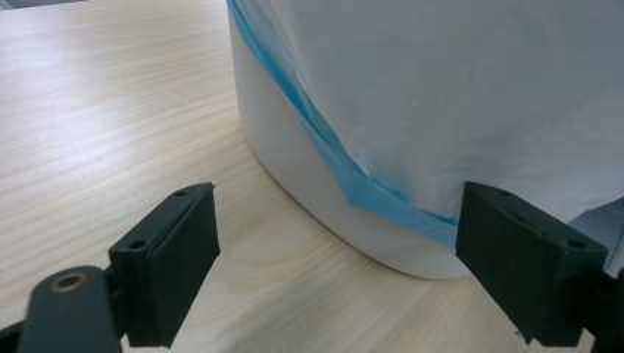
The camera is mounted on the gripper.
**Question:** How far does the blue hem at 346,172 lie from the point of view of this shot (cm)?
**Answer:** 12.8

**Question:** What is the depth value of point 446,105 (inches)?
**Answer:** 3.2

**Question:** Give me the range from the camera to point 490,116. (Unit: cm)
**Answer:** 7.9

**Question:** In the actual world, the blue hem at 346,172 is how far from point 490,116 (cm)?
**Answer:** 5.9

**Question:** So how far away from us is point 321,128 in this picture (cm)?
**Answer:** 12.8

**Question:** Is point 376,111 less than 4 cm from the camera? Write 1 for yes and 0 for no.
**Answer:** 0

